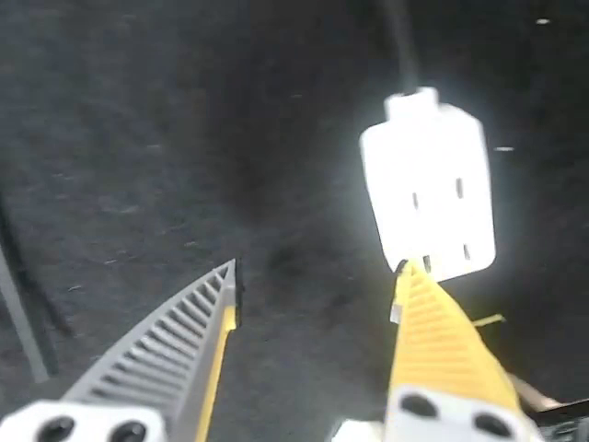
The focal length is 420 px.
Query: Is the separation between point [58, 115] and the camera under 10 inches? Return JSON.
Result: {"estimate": true}
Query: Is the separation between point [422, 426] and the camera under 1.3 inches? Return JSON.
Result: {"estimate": false}
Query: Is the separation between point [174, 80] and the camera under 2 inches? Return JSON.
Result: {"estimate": false}
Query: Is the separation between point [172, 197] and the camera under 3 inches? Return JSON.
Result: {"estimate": false}
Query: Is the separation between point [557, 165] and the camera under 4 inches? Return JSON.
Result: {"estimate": false}
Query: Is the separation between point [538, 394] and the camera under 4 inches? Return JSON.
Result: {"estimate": false}
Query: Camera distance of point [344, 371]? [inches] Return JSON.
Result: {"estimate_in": 6.7}
